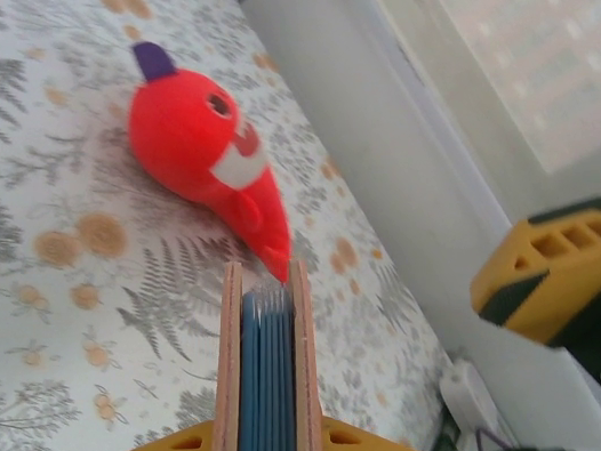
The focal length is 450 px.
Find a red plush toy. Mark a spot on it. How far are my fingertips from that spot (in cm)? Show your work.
Where the fingertips would meet: pixel (266, 441), depth ≈ 9.3 cm
Red plush toy: pixel (191, 137), depth ≈ 34.7 cm
Ahead = object depth - fingertip depth = 34.7 - 9.3 = 25.4 cm
Right of the fingertips ≈ -5.3 cm
Down from the fingertips ≈ -14.1 cm
Distance = √(ahead² + right² + down²) = √(25.4² + (-5.3)² + (-14.1)²) = 29.5 cm
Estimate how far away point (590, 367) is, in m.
0.189
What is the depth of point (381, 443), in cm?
7.7
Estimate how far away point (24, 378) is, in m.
0.266
